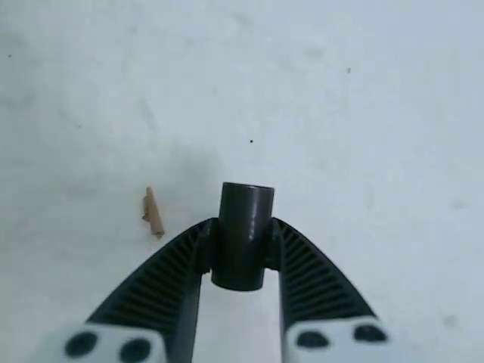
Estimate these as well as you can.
> The small brown scrap or the dark sleeve, farther from camera?
the small brown scrap
> Width of the dark sleeve greater than 0.3 inches?
yep
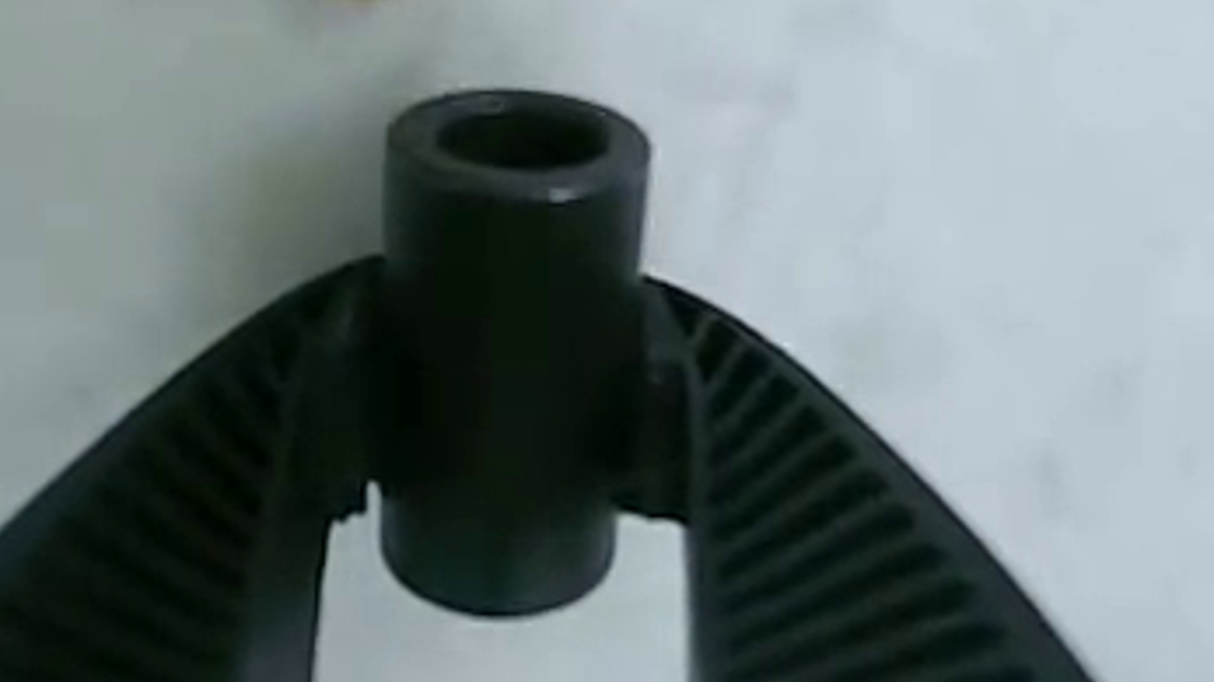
> Width of the black sleeve greater than 0.4 inches?
yep
